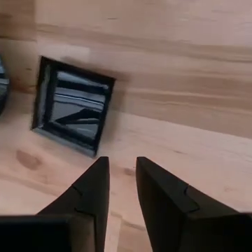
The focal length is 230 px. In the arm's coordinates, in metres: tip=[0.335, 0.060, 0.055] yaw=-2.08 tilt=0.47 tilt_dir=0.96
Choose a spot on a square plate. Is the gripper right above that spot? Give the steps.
Square plate: pixel (73, 105)
Going straight down, the gripper lands at: (158, 127)
Offset right in the picture ≈ -0.064 m
Offset up in the picture ≈ 0.012 m
Picture right, in the arm's axes = (cos(yaw), sin(yaw)) = (cos(-2.08), sin(-2.08)) = (-0.487, -0.873)
Picture up, in the arm's axes = (-sin(yaw), cos(yaw)) = (0.873, -0.487)
Move = offset right × picture right + offset up × picture up = -0.064 × (-0.487, -0.873) + 0.012 × (0.873, -0.487) = (0.042, 0.050) m
Goal = tip + move = (0.335, 0.060) + (0.042, 0.050) = (0.377, 0.110) m
Length of the move = √(0.042² + 0.050²) = 0.065 m
Lined up (within 0.02 m)? 0.065 ≥ 0.02, so no
